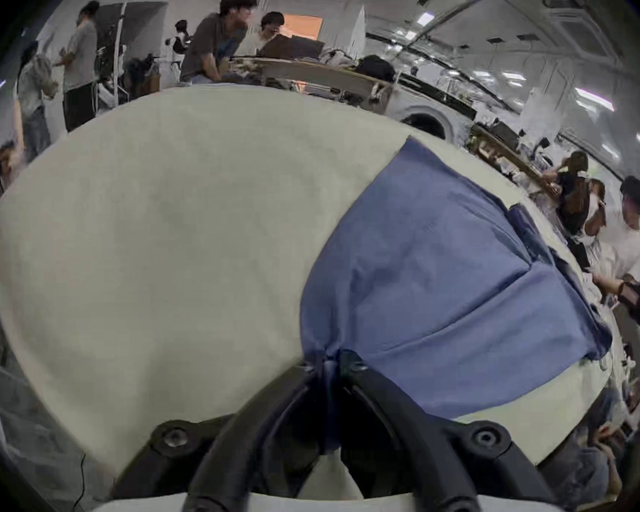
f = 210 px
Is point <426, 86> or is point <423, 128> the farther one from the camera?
Point <423, 128>, it's more distant.
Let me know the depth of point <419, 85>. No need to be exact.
I'd estimate 90 cm.
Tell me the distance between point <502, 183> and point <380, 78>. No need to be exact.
Roughly 95 cm in a straight line.
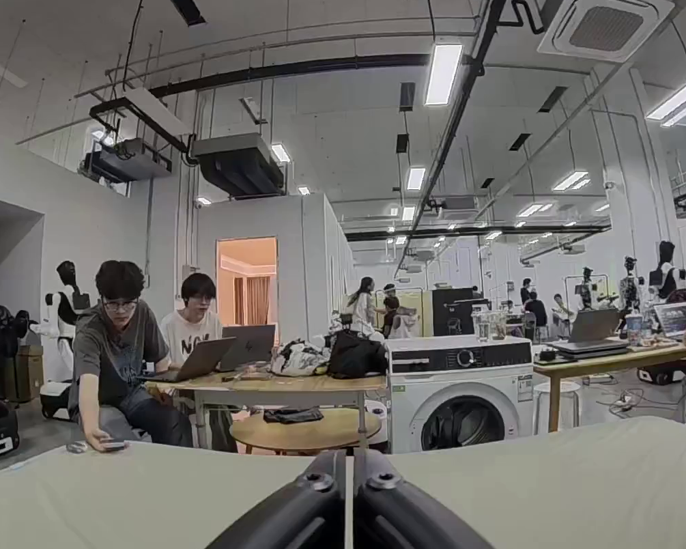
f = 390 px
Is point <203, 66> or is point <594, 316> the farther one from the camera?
Point <203, 66>, it's more distant.
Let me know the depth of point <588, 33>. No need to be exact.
I'd estimate 252 cm.
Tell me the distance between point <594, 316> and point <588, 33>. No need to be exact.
Roughly 259 cm in a straight line.
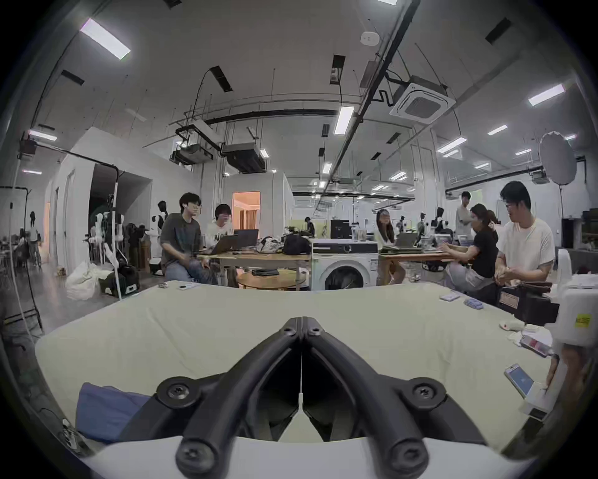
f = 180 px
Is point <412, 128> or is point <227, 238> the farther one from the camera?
Point <412, 128>, it's more distant.
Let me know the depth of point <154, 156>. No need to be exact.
I'd estimate 341 cm.
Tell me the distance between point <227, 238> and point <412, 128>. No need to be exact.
Roughly 773 cm in a straight line.
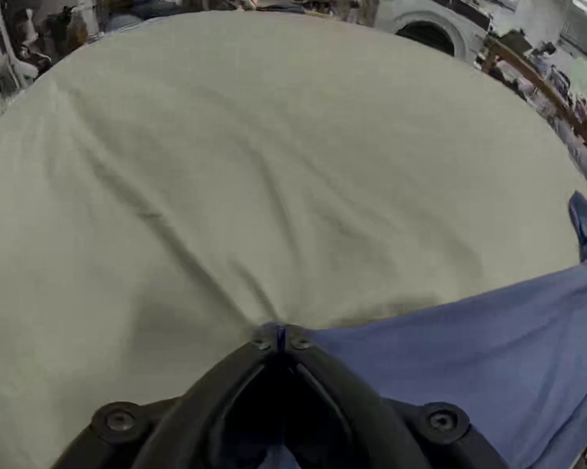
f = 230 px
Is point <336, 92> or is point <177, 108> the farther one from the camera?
Point <336, 92>, it's more distant.
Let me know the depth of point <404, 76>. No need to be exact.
I'd estimate 25 cm.
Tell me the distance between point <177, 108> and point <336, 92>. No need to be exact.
Roughly 14 cm in a straight line.
